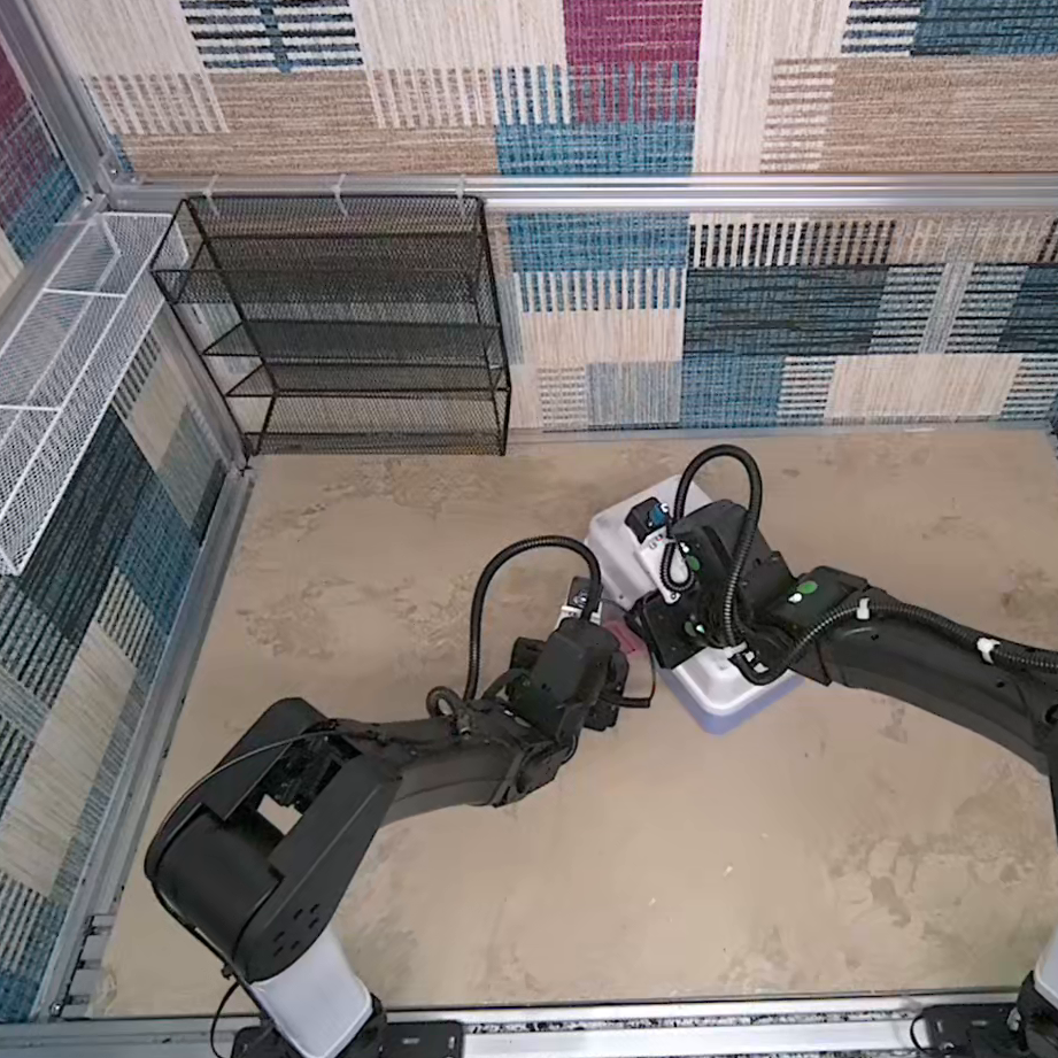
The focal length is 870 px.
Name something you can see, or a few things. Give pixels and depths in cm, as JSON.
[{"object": "black wire shelf rack", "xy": [332, 324], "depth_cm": 112.6}]
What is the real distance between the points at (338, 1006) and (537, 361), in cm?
79.4
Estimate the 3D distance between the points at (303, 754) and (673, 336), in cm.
78.2
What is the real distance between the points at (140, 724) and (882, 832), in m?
0.839
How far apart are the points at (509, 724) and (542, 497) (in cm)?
51.8
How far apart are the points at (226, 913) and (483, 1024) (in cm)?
41.5
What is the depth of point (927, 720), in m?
0.962
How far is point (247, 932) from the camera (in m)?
0.450
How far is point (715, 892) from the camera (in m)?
0.851
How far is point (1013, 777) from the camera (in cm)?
91.7
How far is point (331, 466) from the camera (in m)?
1.220
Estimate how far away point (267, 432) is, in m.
1.137
